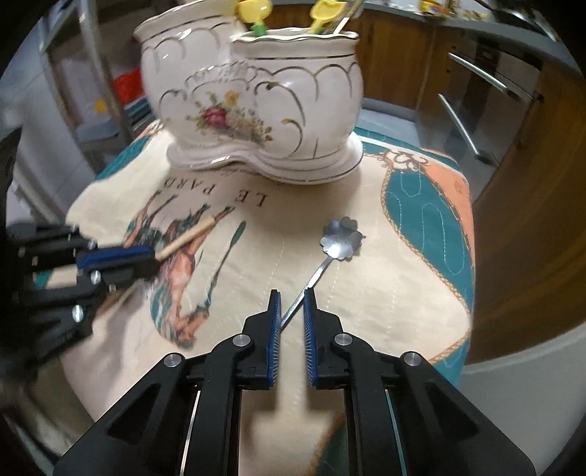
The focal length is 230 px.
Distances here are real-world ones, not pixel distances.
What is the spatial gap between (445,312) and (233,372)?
5.09 inches

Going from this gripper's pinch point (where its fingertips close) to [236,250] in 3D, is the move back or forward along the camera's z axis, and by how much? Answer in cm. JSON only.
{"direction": "forward", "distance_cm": 2.0}

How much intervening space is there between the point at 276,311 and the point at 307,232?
6.8 cm

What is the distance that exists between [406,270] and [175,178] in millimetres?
216

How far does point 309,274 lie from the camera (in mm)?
139

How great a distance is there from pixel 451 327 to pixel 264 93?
0.18 metres

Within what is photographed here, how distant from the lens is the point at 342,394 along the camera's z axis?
9.8 cm

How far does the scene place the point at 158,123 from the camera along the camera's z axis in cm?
25.5

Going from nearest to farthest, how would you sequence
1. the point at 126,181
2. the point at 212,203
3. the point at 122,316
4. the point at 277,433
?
the point at 277,433 → the point at 122,316 → the point at 212,203 → the point at 126,181

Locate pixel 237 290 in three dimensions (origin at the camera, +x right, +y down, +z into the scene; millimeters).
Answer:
(-34, 30, 134)

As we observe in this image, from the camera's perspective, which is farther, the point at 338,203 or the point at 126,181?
the point at 126,181

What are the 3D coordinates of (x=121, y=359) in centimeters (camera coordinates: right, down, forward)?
(-11.6, 7.9, 10.3)

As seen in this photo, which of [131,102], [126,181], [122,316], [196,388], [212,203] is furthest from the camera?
[131,102]

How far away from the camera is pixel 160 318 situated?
0.399 feet

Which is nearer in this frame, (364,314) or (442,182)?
(364,314)

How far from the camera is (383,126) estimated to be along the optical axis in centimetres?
118.1

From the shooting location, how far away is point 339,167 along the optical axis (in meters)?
0.16

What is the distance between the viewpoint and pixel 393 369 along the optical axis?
6.7cm

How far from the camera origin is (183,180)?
7.56 inches

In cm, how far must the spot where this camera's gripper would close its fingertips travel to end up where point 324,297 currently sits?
1.7

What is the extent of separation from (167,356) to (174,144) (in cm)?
20.7

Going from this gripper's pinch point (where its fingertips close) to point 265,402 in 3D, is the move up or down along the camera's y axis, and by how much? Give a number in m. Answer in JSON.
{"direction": "down", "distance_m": 0.049}

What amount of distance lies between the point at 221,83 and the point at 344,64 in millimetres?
76

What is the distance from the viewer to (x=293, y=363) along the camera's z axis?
10.9 cm

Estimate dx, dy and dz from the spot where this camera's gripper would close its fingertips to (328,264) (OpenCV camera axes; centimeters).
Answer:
(2.1, -2.2, 1.2)

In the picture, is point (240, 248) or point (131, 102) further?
point (131, 102)

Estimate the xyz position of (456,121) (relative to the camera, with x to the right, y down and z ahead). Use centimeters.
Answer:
(52.9, -38.9, 50.8)
